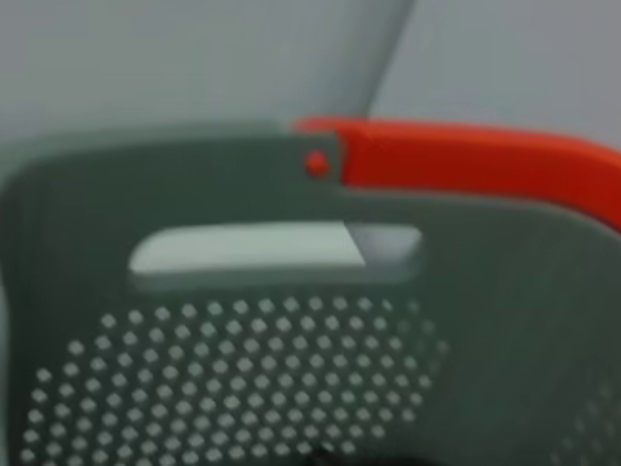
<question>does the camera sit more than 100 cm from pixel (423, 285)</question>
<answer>No</answer>
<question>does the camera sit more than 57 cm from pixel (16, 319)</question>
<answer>No</answer>
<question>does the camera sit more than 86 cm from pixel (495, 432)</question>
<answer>No</answer>
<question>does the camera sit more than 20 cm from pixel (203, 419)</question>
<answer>Yes</answer>
